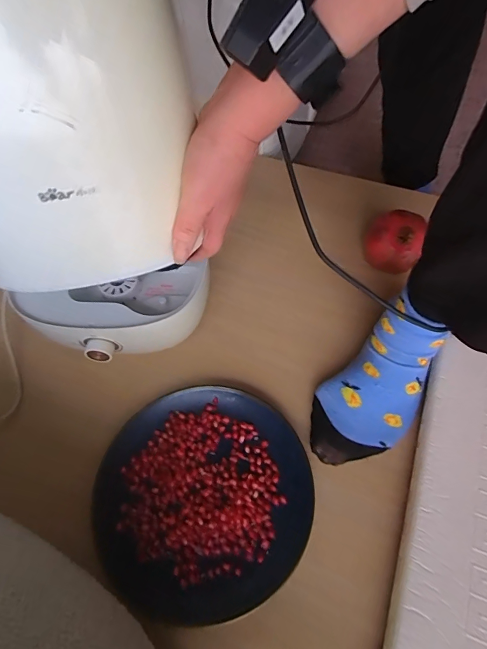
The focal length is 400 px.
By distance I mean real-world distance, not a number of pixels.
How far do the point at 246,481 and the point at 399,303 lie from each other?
0.227 m

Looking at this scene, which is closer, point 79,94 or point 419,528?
point 79,94

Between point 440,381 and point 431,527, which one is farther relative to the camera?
point 440,381

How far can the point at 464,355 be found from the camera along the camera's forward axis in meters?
0.425

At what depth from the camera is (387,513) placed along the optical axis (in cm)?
38.9

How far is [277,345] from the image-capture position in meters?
0.483

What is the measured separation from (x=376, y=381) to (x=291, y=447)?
10.9 cm

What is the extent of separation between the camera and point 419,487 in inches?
14.54

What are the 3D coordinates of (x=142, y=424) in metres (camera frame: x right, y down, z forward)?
(-0.106, 0.104, 0.415)

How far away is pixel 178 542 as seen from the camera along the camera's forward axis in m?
0.363

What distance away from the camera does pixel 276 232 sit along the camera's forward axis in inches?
21.81

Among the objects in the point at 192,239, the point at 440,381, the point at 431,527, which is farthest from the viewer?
the point at 440,381

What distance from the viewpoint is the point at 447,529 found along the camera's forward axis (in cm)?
35.2

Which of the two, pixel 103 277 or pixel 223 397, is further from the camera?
pixel 223 397

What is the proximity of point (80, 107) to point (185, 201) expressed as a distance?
0.318 ft

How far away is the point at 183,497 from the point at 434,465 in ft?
0.783

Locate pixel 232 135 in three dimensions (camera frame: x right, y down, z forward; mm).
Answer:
(-8, -132, 277)

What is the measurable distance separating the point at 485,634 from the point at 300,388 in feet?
0.833

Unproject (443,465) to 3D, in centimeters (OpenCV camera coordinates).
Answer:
(18.8, 13.3, 37.4)

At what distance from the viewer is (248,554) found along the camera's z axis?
357mm

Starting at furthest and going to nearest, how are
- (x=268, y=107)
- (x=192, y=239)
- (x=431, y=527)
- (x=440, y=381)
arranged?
(x=440, y=381) > (x=431, y=527) > (x=192, y=239) > (x=268, y=107)

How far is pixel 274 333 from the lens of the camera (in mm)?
492

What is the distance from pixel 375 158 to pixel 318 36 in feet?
2.366
